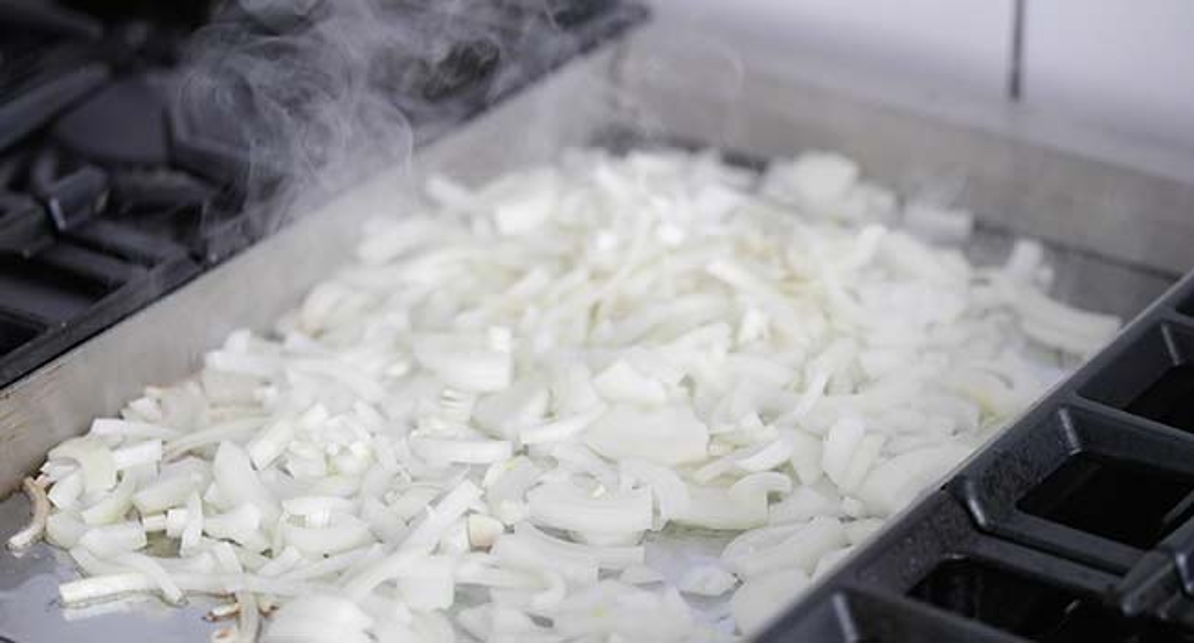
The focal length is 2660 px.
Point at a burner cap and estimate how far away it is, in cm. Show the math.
Location: (118, 125)
Opposite edges: (54, 135), (164, 120)
Apparent size = sqrt((164 - 54)^2 + (135 - 120)^2) = 111 px
Actual size ≈ 8.5 cm
Distance from the camera = focal length * actual size / apparent size = 2660 * 8.5 / 111 = 203.7 cm
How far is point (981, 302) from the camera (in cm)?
187.2
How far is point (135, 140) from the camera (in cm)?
201.9
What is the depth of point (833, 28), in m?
2.103
